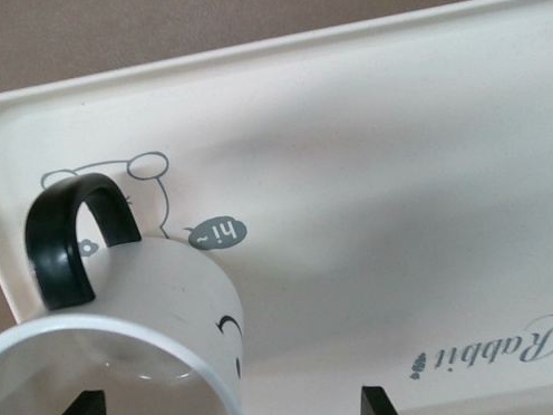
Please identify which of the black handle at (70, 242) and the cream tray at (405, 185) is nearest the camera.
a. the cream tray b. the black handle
b
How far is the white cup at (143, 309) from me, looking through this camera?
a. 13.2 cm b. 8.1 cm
a
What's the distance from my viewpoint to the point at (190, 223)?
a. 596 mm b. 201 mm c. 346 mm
b
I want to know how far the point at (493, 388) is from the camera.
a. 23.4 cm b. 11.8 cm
a
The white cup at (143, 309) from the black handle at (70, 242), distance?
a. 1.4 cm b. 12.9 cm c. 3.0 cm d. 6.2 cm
c
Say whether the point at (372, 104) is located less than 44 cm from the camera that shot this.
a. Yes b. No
a
